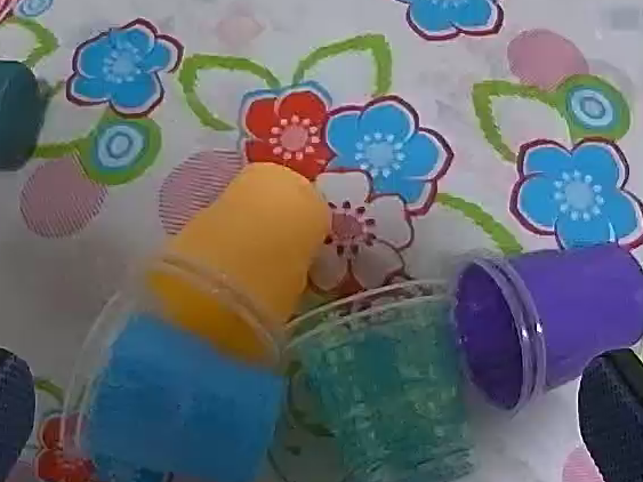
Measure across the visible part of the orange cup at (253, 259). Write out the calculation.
Real span ≈ 5.7 cm
Endpoints: (190, 222), (304, 289)
Apparent span = √((304 − 190)² + (289 − 222)²) = 132 px
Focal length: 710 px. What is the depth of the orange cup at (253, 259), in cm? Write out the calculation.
Depth = focal length × real span ÷ apparent span = 710 × 5.7 ÷ 132 = 30.7 cm
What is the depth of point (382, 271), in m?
0.349
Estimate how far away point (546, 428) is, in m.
0.297
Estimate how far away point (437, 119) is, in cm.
40.1
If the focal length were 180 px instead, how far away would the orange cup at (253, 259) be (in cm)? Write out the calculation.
Depth = focal length × real span ÷ apparent span = 180 × 5.7 ÷ 132 = 7.8 cm
